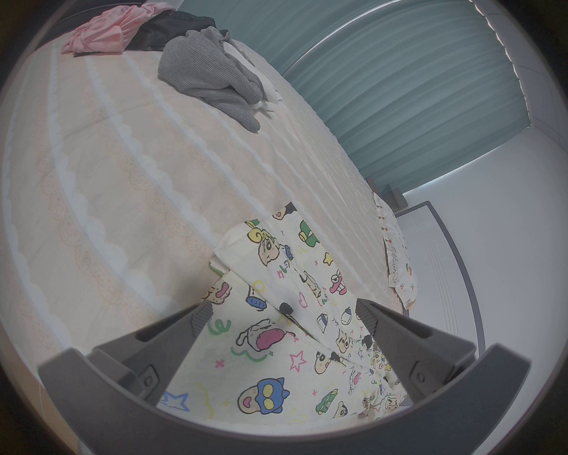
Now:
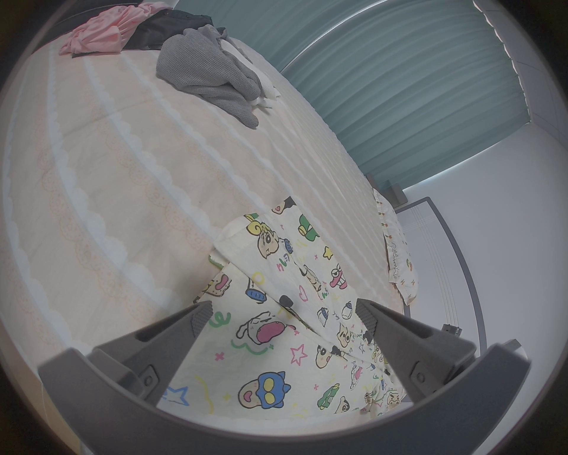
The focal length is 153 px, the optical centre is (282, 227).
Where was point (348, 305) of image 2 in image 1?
[347, 310]
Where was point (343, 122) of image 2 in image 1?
[344, 126]
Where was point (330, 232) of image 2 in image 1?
[331, 237]
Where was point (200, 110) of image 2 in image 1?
[201, 113]
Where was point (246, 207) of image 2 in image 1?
[247, 213]
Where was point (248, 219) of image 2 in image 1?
[249, 226]
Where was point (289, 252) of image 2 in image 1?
[290, 259]
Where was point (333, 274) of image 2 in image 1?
[333, 279]
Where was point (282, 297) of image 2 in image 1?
[282, 304]
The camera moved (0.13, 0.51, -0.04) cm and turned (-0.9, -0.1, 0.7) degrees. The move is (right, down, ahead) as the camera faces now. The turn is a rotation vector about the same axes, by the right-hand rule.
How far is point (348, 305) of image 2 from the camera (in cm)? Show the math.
Same point in image 1: (347, 310)
Lens distortion: too large to triangulate
Estimated depth: about 25.2 cm
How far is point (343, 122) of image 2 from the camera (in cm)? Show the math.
Same point in image 1: (344, 126)
Lens distortion: too large to triangulate
Estimated depth: about 113.3 cm
